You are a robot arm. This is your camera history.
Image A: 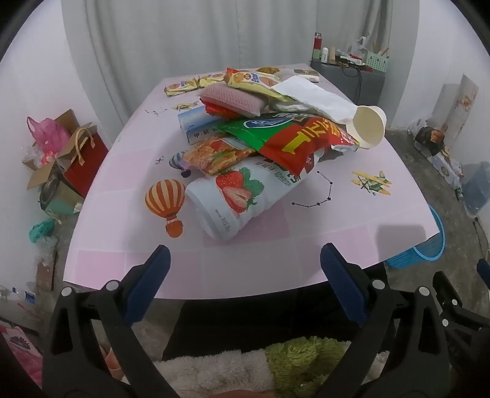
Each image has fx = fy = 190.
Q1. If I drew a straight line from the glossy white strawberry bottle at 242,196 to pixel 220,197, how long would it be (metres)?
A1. about 0.020 m

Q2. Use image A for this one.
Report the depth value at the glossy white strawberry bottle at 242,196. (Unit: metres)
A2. about 0.166 m

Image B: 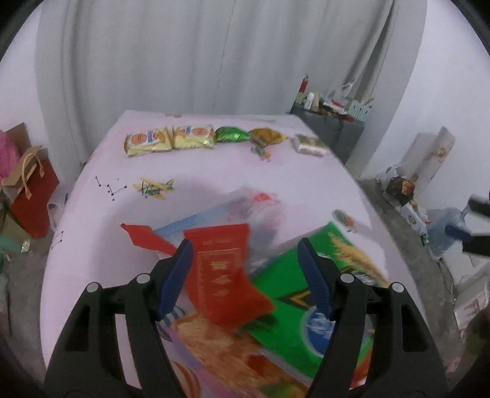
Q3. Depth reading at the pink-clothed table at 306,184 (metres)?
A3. about 0.355 m

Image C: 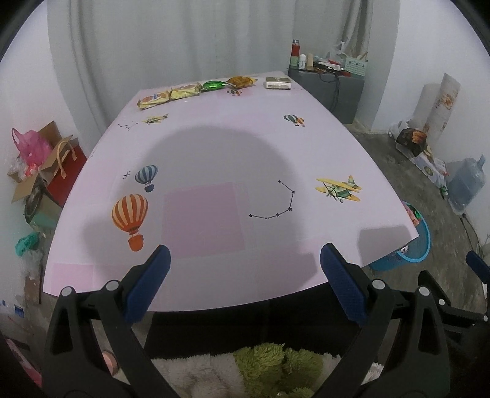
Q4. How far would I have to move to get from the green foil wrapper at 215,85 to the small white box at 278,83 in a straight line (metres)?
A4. about 0.185 m

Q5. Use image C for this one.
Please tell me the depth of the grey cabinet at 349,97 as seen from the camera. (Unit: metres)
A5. about 1.068 m

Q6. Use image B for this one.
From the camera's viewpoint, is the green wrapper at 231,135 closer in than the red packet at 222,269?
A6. no

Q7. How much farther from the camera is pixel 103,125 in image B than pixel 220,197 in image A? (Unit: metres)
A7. 0.633 m

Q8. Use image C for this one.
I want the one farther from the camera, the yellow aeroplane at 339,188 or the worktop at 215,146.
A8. the worktop

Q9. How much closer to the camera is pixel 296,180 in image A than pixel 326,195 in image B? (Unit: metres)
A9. 0.143 m

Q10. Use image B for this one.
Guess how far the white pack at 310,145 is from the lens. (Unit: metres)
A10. about 0.424 m

